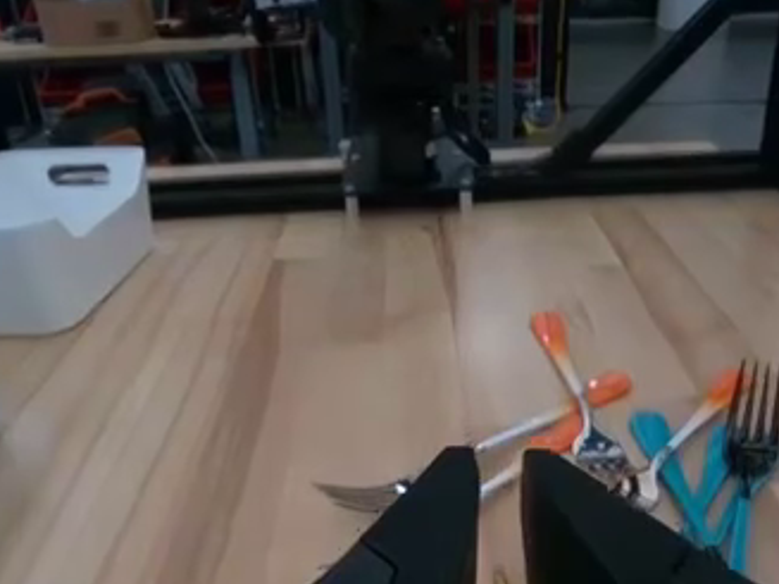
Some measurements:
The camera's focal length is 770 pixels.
**Question:** Making a two-panel strip of the dark fork at (756,408) and the orange-handled fork at (603,394) arranged as they are in the photo, which panel goes on the right, the orange-handled fork at (603,394) or the dark fork at (756,408)?
**Answer:** the dark fork

**Question:** As the camera sees it, are both 'the gripper isn't right of the orange-handled fork at (603,394)' and 'the orange-handled fork at (603,394) isn't left of the gripper' true?
**Answer:** yes

**Question:** To keep the dark fork at (756,408) in view, which half of the photo should you cover, the left or right?
**Answer:** left

